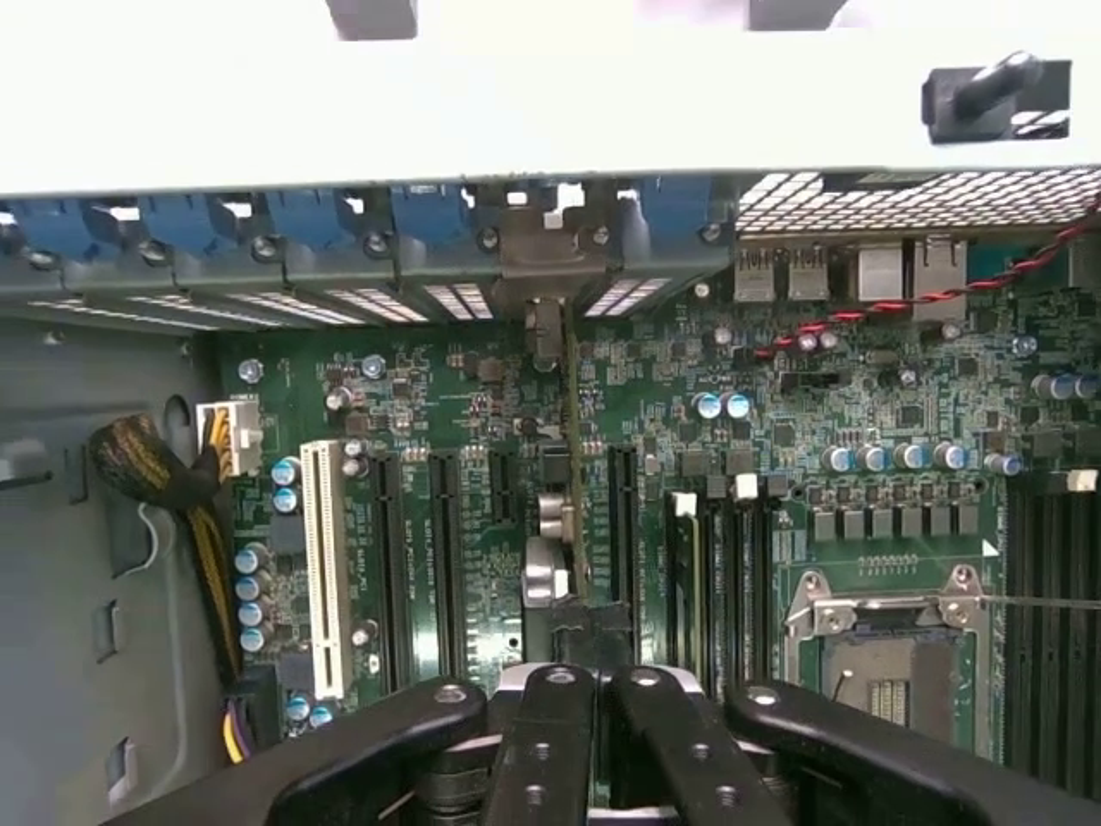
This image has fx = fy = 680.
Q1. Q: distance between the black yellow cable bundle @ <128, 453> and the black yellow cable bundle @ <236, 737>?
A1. 100 mm

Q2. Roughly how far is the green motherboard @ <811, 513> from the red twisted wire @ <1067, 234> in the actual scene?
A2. 117 mm

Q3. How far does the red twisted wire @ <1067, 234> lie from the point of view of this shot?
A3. 208 mm

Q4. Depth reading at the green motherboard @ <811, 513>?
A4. 238 mm

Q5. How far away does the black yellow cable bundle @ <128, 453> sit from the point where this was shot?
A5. 163 mm

